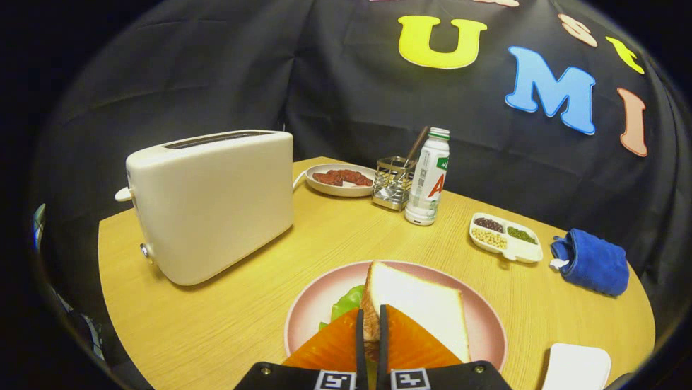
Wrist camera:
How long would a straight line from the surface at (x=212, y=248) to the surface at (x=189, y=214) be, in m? roughly 0.059 m
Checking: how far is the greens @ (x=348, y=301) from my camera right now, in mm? roughly 204 mm
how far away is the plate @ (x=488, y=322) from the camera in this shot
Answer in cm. roughly 16.9 cm
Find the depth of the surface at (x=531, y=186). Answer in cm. roughly 55.8 cm
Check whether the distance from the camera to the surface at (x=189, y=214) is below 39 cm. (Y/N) Y
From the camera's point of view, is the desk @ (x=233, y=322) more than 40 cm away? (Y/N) N
